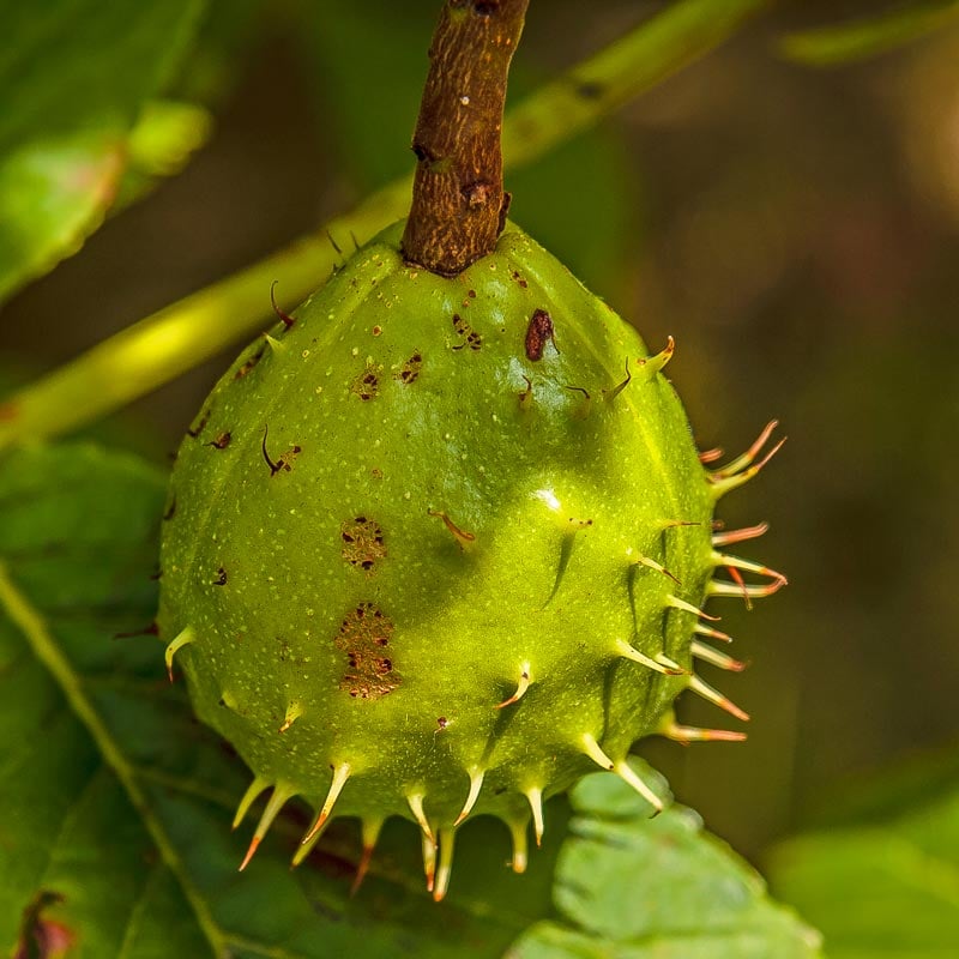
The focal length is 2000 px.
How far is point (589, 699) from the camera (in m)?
0.184
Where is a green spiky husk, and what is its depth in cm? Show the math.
Location: (408, 565)
Endpoints: (302, 795), (571, 277)
Span in pixels = √((571 − 302)² + (795 − 277)²) = 584 px
True span ≈ 5.2 cm
Distance from the camera = focal length × true span / span in pixels = 2000 × 5.2 / 584 = 17.8 cm
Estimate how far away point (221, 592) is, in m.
0.181
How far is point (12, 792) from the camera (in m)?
0.216
